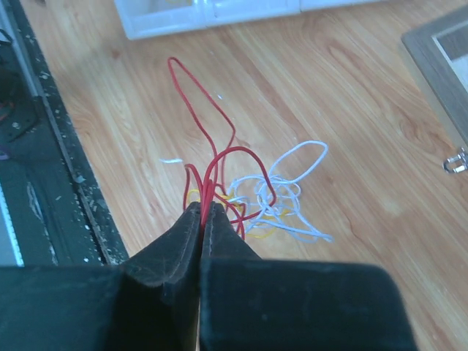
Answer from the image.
Let me know the depth of the small metal clasp at column 462, row 159.
The camera is 303 mm from the small metal clasp at column 462, row 159.
Does the small metal clasp at column 462, row 159 sit on the left-hand side of the gripper in this picture? Return a boolean.
False
